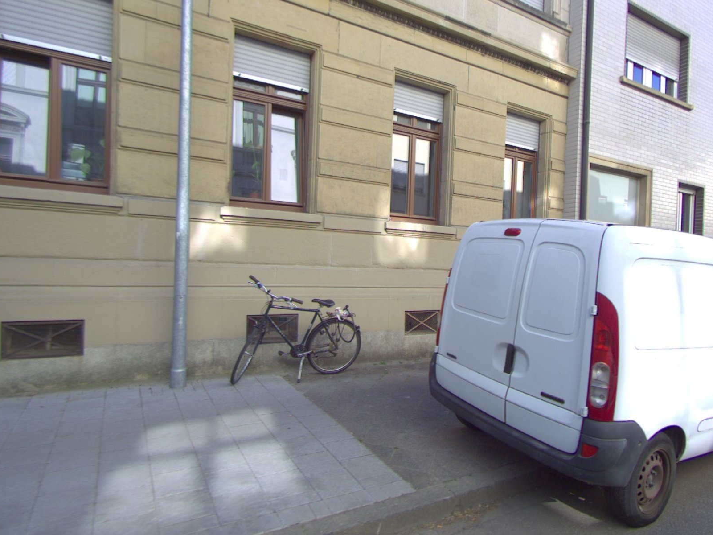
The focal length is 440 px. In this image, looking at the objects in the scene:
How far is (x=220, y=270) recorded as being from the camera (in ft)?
17.0

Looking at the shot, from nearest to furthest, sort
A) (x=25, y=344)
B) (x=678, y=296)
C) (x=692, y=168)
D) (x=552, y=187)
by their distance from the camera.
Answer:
(x=678, y=296) → (x=25, y=344) → (x=552, y=187) → (x=692, y=168)

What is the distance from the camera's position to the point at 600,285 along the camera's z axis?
7.84 ft

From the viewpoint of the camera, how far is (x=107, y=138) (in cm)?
467

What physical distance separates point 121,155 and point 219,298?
5.80 feet

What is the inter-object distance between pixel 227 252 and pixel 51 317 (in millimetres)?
1785

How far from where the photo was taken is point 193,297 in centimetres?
499

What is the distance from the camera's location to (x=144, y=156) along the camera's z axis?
4.80m

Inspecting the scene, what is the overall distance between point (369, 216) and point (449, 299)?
9.70ft

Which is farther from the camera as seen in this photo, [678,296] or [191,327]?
[191,327]

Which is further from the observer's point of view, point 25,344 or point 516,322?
point 25,344

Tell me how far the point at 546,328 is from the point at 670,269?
0.87 metres

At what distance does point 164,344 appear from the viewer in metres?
4.84

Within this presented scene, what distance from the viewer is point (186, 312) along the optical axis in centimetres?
489

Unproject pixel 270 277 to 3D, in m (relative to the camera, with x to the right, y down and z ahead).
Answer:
(-1.06, 0.12, 5.44)

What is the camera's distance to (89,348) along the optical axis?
14.7 ft

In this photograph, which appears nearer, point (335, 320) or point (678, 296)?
point (678, 296)

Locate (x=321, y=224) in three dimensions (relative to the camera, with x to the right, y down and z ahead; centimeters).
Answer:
(-46, -54, 578)

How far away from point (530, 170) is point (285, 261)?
510cm

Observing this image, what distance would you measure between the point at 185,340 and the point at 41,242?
1633 millimetres

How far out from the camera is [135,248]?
15.8 ft

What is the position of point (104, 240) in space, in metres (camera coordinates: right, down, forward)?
(-2.62, -0.27, 4.70)

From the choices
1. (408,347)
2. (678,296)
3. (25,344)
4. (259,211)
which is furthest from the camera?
(408,347)
